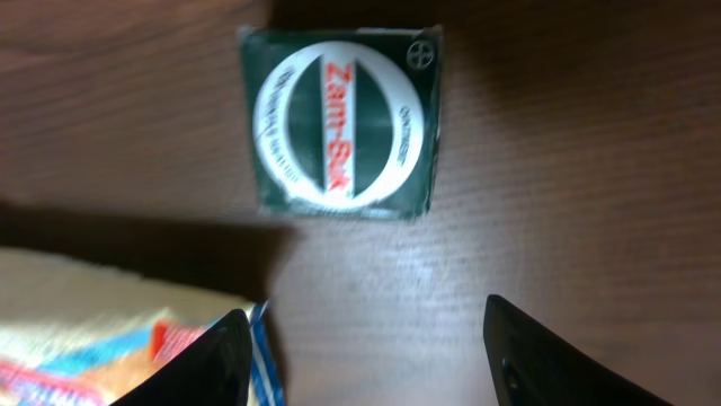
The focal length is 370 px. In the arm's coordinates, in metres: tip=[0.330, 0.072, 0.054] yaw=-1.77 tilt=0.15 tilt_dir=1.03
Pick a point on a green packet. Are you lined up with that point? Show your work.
Green packet: pixel (344, 85)
Going straight down, the gripper lands at: (381, 224)
Gap right in the image ≈ -0.010 m
Gap up in the image ≈ 0.059 m
Image right, in the arm's axes = (cos(yaw), sin(yaw)) = (cos(-1.77), sin(-1.77)) = (-0.198, -0.980)
Image up, in the arm's axes = (-sin(yaw), cos(yaw)) = (0.980, -0.198)
Move = gap right × image right + gap up × image up = -0.010 × (-0.198, -0.980) + 0.059 × (0.980, -0.198) = (0.060, -0.002) m
New position = tip + move = (0.330, 0.072) + (0.060, -0.002) = (0.390, 0.070) m
Distance to move = √(0.060² + (-0.002)²) = 0.060 m
Lined up (within 0.02 m)? 0.060 ≥ 0.02, so no
